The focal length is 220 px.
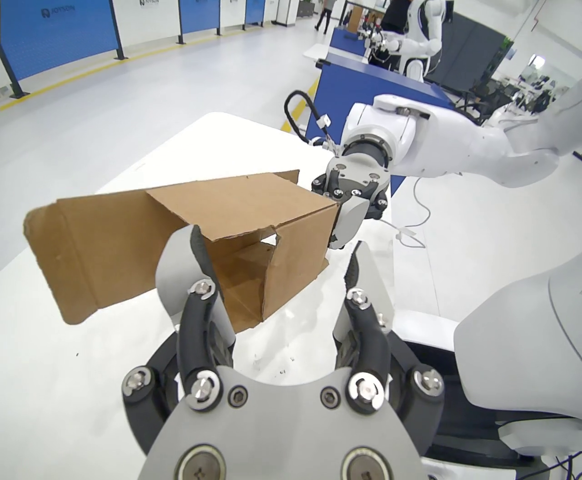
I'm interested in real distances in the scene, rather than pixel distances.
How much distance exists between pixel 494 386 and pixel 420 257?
140.5cm

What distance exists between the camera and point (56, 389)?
0.220 meters

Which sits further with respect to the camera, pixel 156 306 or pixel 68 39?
pixel 68 39

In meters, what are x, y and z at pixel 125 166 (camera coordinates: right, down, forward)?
(-1.077, -0.544, 1.439)

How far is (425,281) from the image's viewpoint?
138.6 centimetres

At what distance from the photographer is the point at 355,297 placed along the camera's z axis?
0.285 ft

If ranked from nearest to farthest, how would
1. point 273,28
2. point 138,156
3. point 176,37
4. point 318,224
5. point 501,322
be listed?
point 318,224 < point 501,322 < point 138,156 < point 176,37 < point 273,28

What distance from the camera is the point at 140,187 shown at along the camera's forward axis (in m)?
0.432

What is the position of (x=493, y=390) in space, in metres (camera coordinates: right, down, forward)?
(0.307, 0.211, 0.286)

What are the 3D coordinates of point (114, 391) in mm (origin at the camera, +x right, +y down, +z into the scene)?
(-193, 167, 234)

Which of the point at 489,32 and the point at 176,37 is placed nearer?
the point at 176,37

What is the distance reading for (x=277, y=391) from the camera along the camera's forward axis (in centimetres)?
5.9

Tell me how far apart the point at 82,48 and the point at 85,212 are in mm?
3603

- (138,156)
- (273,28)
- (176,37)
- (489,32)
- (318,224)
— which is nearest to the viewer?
(318,224)

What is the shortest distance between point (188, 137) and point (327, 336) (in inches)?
23.13

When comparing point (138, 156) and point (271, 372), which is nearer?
point (271, 372)

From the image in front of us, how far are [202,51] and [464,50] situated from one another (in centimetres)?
494.3

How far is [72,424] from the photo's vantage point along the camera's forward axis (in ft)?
0.675

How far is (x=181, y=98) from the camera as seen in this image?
2.185 m

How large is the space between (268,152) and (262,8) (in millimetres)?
6048

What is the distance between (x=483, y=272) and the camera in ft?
5.082

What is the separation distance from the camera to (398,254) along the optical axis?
1.493 m

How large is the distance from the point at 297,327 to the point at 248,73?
3.709m
